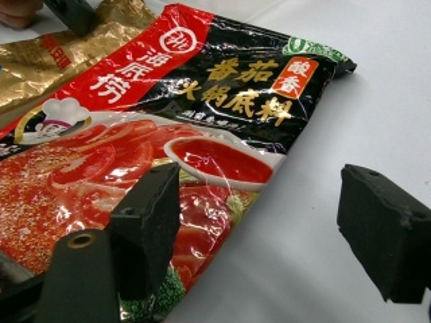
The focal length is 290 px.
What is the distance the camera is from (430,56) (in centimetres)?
20.8

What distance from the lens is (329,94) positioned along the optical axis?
0.645ft

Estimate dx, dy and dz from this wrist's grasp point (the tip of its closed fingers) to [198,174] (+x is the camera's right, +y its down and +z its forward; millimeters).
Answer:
(-22, -1, 18)

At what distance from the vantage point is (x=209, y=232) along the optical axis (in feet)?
0.383

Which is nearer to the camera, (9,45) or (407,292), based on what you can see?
(407,292)

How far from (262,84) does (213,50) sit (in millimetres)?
58

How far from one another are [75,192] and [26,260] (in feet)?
0.094

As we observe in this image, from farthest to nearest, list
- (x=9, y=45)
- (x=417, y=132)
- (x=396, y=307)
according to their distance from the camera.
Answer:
(x=9, y=45), (x=417, y=132), (x=396, y=307)

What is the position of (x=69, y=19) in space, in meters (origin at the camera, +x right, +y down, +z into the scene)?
(-0.107, -0.104, 0.219)

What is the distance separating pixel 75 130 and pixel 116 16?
12.2 cm

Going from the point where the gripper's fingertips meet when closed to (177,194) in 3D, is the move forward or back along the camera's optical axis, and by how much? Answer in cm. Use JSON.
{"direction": "back", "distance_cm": 2.2}

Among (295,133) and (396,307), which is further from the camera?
(295,133)

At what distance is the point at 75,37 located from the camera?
22.2cm

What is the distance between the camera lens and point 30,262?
109 millimetres

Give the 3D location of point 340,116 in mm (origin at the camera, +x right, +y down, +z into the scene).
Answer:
(80, -29, 183)

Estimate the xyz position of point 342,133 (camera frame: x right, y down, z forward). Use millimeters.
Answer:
(78, -17, 174)

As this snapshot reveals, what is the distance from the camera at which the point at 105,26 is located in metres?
0.228

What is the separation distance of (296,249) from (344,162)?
60 millimetres

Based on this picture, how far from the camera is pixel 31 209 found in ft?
0.396

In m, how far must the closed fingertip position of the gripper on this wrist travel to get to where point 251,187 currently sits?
0.018

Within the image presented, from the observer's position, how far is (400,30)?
0.762ft

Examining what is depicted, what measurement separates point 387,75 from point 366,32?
0.192ft

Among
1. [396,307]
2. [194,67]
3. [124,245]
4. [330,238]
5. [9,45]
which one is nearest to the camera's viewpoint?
[124,245]

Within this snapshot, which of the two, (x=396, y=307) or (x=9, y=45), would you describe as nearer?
(x=396, y=307)

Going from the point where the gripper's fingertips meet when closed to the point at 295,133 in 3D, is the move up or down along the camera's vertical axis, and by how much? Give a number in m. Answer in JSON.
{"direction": "up", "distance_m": 0.020}

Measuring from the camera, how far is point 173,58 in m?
0.203

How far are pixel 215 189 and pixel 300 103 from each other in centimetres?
7.0
